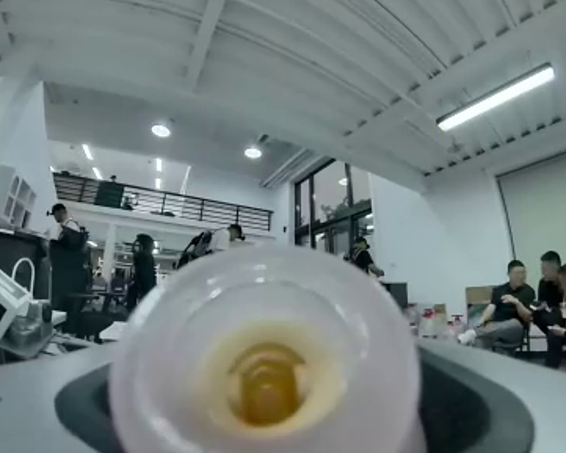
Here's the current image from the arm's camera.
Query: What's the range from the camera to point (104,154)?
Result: 6.49m
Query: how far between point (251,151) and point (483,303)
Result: 6.95m
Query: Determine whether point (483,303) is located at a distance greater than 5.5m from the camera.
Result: no
